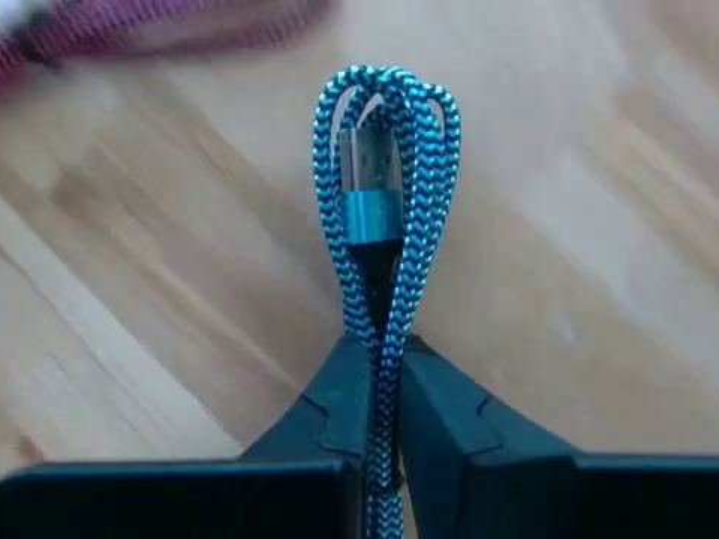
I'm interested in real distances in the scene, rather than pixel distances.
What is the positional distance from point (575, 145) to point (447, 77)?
0.03m

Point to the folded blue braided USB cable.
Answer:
[379,178]

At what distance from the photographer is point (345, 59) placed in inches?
4.60

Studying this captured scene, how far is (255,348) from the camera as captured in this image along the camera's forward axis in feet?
0.41

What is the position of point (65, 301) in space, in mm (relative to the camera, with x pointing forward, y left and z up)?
(131, 82, -9)

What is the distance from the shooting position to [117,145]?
127mm

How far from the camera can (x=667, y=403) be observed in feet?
0.36

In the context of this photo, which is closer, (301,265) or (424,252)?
(424,252)

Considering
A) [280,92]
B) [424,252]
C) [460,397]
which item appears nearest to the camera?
[460,397]

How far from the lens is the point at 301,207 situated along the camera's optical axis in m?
0.12

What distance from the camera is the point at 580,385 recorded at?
11.3 cm

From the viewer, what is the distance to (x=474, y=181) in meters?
0.11

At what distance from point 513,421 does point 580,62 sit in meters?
0.08

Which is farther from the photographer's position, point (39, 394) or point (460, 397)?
point (39, 394)

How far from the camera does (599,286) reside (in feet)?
0.36

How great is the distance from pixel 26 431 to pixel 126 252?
0.06 meters

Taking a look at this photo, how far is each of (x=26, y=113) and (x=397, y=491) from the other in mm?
139

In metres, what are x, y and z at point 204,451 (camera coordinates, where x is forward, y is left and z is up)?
(0.127, 0.041, -0.049)
